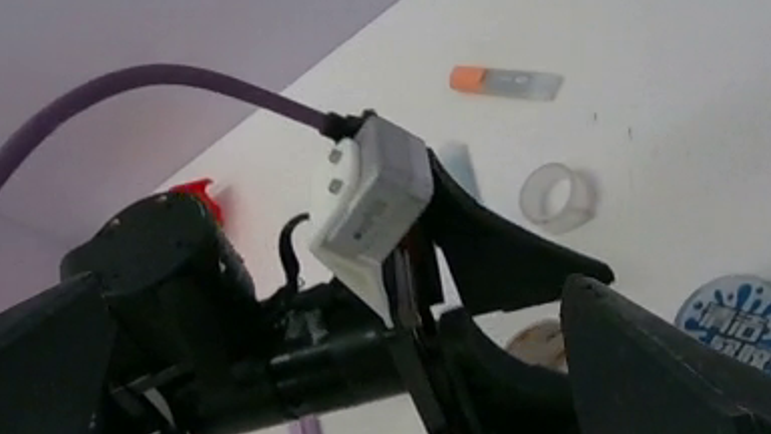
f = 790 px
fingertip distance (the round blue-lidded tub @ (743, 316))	12.1 in.
